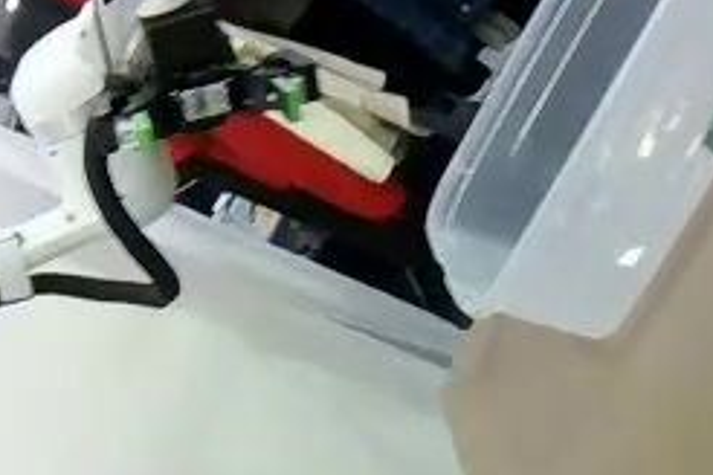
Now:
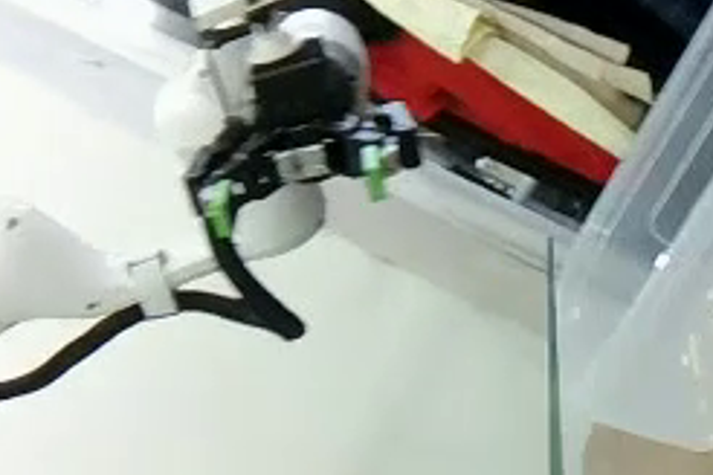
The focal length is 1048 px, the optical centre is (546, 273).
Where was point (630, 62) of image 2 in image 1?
[387, 87]
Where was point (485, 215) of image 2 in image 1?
[243, 256]
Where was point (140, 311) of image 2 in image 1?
out of view
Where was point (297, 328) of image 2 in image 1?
[174, 288]
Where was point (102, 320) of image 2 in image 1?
out of view
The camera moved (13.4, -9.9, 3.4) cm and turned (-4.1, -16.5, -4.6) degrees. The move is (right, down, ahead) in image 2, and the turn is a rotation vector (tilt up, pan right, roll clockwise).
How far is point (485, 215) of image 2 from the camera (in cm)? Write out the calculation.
In image 1: (243, 256)
Lens distortion: too large to triangulate
Estimated depth ≈ 209.9 cm
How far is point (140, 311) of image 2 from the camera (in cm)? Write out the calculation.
In image 1: out of view, so can't triangulate
Estimated depth ≈ 83.7 cm
